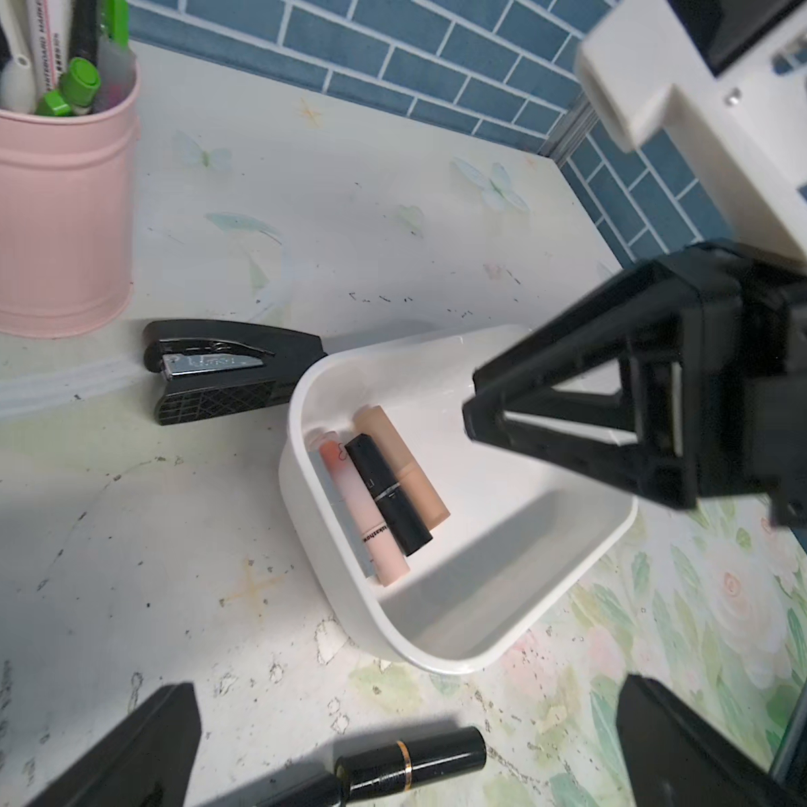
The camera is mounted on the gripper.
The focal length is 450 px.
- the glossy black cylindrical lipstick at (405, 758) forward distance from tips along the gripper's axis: 0.07 meters
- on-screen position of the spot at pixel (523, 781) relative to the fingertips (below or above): below
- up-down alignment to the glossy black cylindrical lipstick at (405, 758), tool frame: 0.15 meters down
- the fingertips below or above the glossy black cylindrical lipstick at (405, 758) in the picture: above
